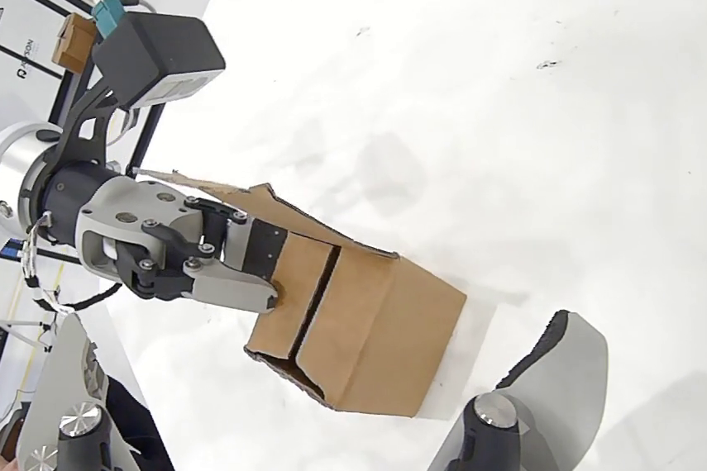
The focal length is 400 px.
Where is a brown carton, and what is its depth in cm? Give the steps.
Pixel: (73, 50)
Edges: (66, 68), (84, 17)
Apparent size = sqrt((84 - 66)^2 + (68 - 17)^2) = 54 px
Actual size ≈ 15.6 cm
Distance from the camera = focal length * actual size / apparent size = 400 * 15.6 / 54 = 115.6 cm
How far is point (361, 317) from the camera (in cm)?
19.2
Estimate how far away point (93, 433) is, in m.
0.083
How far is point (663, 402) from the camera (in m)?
0.159
